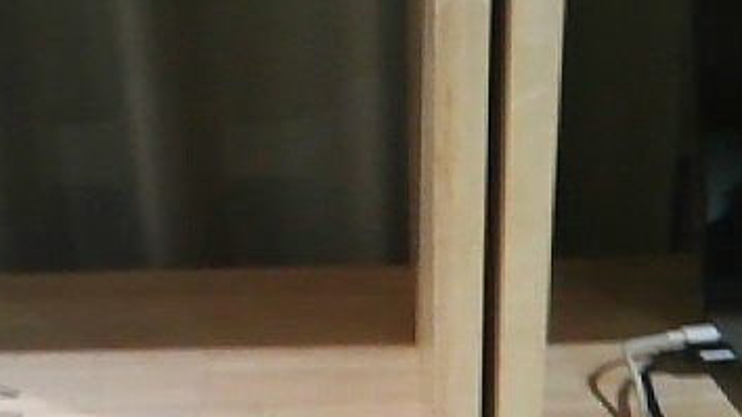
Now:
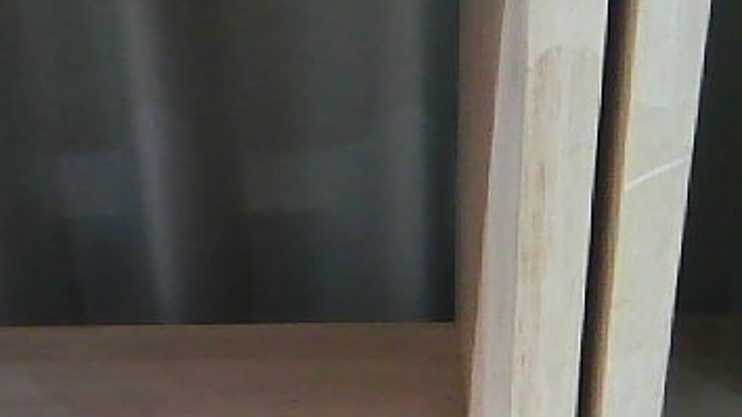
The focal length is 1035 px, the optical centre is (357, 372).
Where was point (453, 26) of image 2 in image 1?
[404, 5]
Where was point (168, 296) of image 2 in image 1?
[157, 247]
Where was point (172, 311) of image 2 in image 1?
[161, 259]
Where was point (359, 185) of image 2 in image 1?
[325, 148]
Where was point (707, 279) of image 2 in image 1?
[631, 229]
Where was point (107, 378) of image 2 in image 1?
[107, 312]
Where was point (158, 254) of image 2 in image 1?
[147, 212]
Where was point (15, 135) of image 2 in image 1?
[20, 105]
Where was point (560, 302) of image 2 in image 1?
[466, 197]
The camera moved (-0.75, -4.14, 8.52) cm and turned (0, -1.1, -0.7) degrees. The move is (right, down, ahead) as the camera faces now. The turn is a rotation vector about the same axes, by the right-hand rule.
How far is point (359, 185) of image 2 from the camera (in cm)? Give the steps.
Match in image 1: (325, 148)
Lens distortion: small
Corrected for the turn = (325, 148) rotated by (0, 1.1, 0.7) degrees = (348, 148)
Shift in y = 148 − 185 = -37 px
Pixels from centre = 148 − 372 = -224 px
Depth = (focal length × move down − pixels from centre × move ahead) ÷ shift = (1035 × (-4.14) − (-224) × 8.52) ÷ (-37) = (-4284.9 − (-1908.48)) ÷ (-37) = -2376.42 ÷ (-37) = 64.2 cm
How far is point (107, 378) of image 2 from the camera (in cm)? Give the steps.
Match in image 1: (107, 312)
Lens distortion: small
Corrected for the turn = (107, 312) rotated by (0, 1.1, 0.7) degrees = (129, 309)
Shift in y = 309 − 378 = -69 px
Pixels from centre = 309 − 372 = -63 px
Depth = (focal length × move down − pixels from centre × move ahead) ÷ shift = (1035 × (-4.14) − (-63) × 8.52) ÷ (-69) = (-4284.9 − (-536.76)) ÷ (-69) = -3748.14 ÷ (-69) = 54.3 cm
